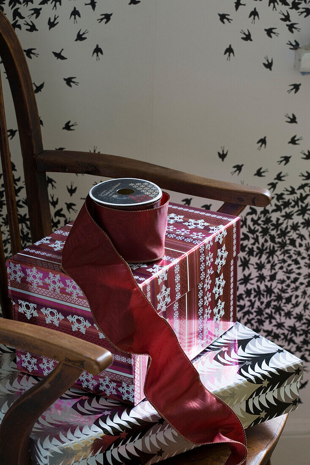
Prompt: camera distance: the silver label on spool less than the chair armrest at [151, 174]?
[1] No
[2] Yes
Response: 2

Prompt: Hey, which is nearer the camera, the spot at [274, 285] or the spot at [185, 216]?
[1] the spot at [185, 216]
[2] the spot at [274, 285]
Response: 1

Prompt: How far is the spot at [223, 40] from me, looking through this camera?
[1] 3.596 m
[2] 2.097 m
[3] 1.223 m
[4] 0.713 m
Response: 3

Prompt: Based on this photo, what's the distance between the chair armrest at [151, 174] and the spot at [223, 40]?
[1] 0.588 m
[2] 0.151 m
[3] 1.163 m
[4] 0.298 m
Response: 4

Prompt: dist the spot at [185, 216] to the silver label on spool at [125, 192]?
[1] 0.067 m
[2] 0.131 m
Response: 2

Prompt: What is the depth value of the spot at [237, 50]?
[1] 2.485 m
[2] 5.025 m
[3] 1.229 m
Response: 3

